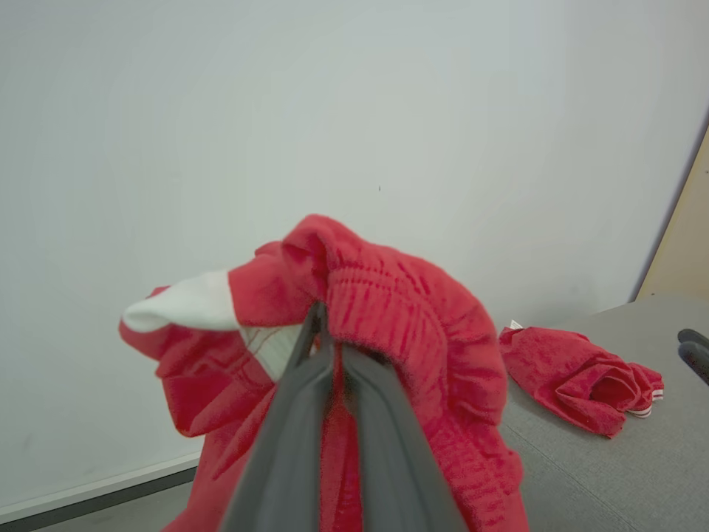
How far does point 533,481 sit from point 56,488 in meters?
0.76

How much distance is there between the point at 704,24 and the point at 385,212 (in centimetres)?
126.0

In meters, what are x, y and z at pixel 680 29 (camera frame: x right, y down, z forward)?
(0.929, -0.675, 1.046)

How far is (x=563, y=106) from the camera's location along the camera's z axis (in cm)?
89.2

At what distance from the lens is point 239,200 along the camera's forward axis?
561 millimetres

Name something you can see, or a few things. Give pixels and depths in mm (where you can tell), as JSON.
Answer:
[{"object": "grey seat", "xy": [653, 451], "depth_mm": 463}, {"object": "bunched red garment", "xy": [402, 326]}]

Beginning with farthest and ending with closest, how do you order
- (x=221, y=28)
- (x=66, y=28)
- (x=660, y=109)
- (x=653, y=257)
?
(x=653, y=257), (x=660, y=109), (x=221, y=28), (x=66, y=28)

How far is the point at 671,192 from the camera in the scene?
1.40 m

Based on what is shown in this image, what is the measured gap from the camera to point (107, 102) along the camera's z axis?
16.88 inches

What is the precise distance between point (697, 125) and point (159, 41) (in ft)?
5.65

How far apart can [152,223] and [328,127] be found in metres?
0.31

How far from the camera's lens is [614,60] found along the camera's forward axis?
931 mm

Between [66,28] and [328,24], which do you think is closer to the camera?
[66,28]

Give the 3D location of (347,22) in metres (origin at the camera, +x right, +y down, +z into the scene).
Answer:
(-0.011, -0.370, 0.555)

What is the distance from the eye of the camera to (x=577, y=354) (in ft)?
1.69

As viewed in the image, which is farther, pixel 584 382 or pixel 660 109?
pixel 660 109

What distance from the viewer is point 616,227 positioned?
1.26m

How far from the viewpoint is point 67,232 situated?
0.45m
